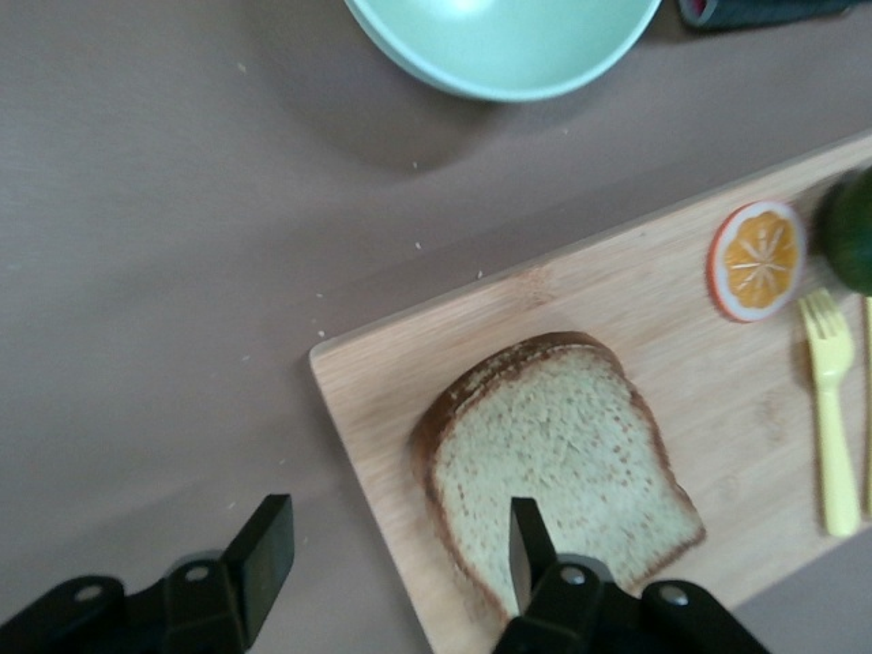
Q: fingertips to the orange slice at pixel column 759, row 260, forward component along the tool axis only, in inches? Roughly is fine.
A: 4 in
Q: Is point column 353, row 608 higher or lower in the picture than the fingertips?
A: lower
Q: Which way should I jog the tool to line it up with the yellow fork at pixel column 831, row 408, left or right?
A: right
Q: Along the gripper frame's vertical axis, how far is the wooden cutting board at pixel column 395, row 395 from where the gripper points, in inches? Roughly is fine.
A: up 1 in
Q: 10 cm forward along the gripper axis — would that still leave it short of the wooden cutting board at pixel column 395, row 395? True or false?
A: false
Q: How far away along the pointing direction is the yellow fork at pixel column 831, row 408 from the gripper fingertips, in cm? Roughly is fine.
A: 12 cm
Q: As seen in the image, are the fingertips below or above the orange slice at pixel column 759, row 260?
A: below
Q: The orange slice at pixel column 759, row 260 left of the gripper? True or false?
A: false
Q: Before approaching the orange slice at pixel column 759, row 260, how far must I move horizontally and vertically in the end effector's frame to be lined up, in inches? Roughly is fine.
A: right 7 in, up 3 in
